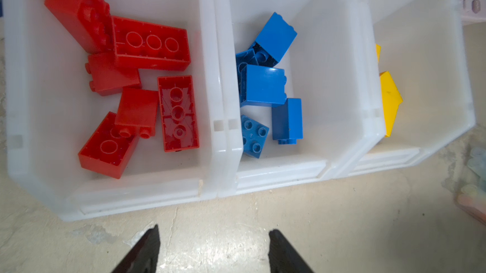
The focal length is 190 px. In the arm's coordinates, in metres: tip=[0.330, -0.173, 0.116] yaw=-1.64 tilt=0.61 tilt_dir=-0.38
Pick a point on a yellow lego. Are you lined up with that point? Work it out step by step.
Yellow lego: at (391, 97)
Going straight down, the gripper lands at: (193, 200)
Error right in the image: about 0.216 m
Error up in the image: about 0.101 m
Image right, in the arm's axes = (cos(yaw), sin(yaw)) = (cos(-1.64), sin(-1.64)) = (-0.069, -0.998)
Image up, in the arm's axes = (-sin(yaw), cos(yaw)) = (0.998, -0.069)
Move = error right * image right + error up * image up = 0.216 * (-0.069, -0.998) + 0.101 * (0.998, -0.069) = (0.086, -0.223) m
New position = tip + move = (0.330, -0.173) + (0.086, -0.223) = (0.416, -0.396) m
Length of the move = sqrt(0.086^2 + (-0.223)^2) = 0.239 m
Lined up (within 0.02 m)? 0.239 >= 0.02, so no
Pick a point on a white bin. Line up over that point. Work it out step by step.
White bin: at (56, 112)
Going straight down, the gripper lands at: (193, 200)
Error right in the image: about -0.098 m
Error up in the image: about 0.068 m
Image right, in the arm's axes = (cos(yaw), sin(yaw)) = (cos(-1.64), sin(-1.64)) = (-0.069, -0.998)
Image up, in the arm's axes = (-sin(yaw), cos(yaw)) = (0.998, -0.069)
Move = error right * image right + error up * image up = -0.098 * (-0.069, -0.998) + 0.068 * (0.998, -0.069) = (0.075, 0.093) m
New position = tip + move = (0.330, -0.173) + (0.075, 0.093) = (0.405, -0.080) m
Length of the move = sqrt(0.075^2 + 0.093^2) = 0.119 m
Lined up already (within 0.02 m)? 0.119 >= 0.02, so no
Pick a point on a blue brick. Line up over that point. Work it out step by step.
Blue brick: at (263, 81)
Going straight down, the gripper lands at: (193, 200)
Error right in the image: about 0.059 m
Error up in the image: about 0.105 m
Image right, in the arm's axes = (cos(yaw), sin(yaw)) = (cos(-1.64), sin(-1.64)) = (-0.069, -0.998)
Image up, in the arm's axes = (-sin(yaw), cos(yaw)) = (0.998, -0.069)
Move = error right * image right + error up * image up = 0.059 * (-0.069, -0.998) + 0.105 * (0.998, -0.069) = (0.101, -0.066) m
New position = tip + move = (0.330, -0.173) + (0.101, -0.066) = (0.431, -0.239) m
Length of the move = sqrt(0.101^2 + (-0.066)^2) = 0.121 m
Lined up already (within 0.02 m)? 0.121 >= 0.02, so no
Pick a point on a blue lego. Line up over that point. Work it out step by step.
Blue lego: at (288, 131)
Going straight down, the gripper lands at: (193, 200)
Error right in the image: about 0.089 m
Error up in the image: about 0.064 m
Image right, in the arm's axes = (cos(yaw), sin(yaw)) = (cos(-1.64), sin(-1.64)) = (-0.069, -0.998)
Image up, in the arm's axes = (-sin(yaw), cos(yaw)) = (0.998, -0.069)
Move = error right * image right + error up * image up = 0.089 * (-0.069, -0.998) + 0.064 * (0.998, -0.069) = (0.058, -0.093) m
New position = tip + move = (0.330, -0.173) + (0.058, -0.093) = (0.388, -0.266) m
Length of the move = sqrt(0.058^2 + (-0.093)^2) = 0.110 m
Lined up already (within 0.02 m)? 0.110 >= 0.02, so no
